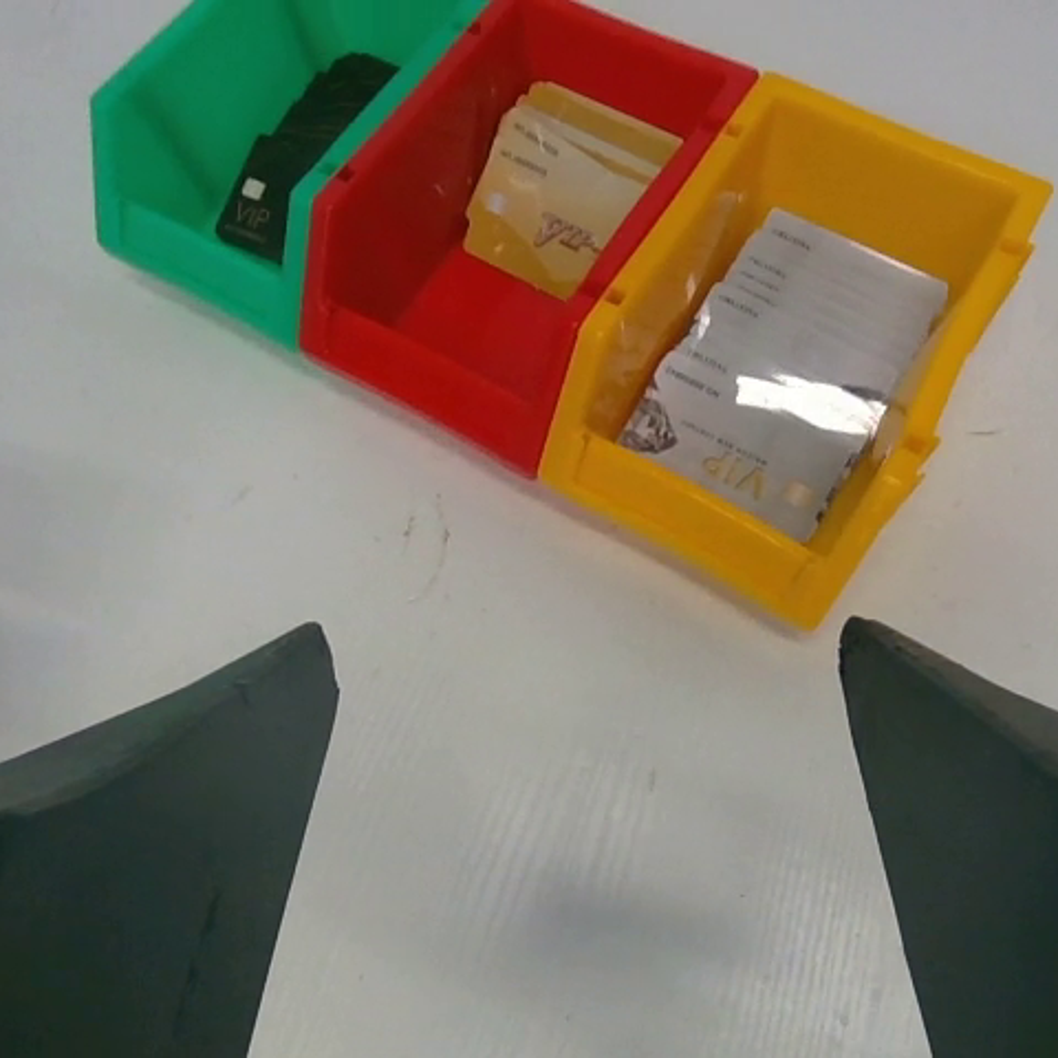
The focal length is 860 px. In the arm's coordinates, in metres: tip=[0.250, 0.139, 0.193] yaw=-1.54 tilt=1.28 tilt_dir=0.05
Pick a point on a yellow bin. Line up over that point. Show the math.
Yellow bin: pixel (911, 197)
Going straight down, the gripper lands at: (630, 778)
Error right in the picture: about 0.118 m
Error up in the picture: about 0.212 m
Picture right, in the arm's axes = (cos(yaw), sin(yaw)) = (cos(-1.54), sin(-1.54)) = (0.031, -1.000)
Picture up, in the arm's axes = (-sin(yaw), cos(yaw)) = (1.000, 0.031)
Move = error right * picture right + error up * picture up = 0.118 * (0.031, -1.000) + 0.212 * (1.000, 0.031) = (0.216, -0.111) m
Target = tip + move = (0.250, 0.139) + (0.216, -0.111) = (0.466, 0.028) m
Distance to move = sqrt(0.216^2 + (-0.111)^2) = 0.243 m
Lined up already (within 0.02 m)? 0.243 >= 0.02, so no
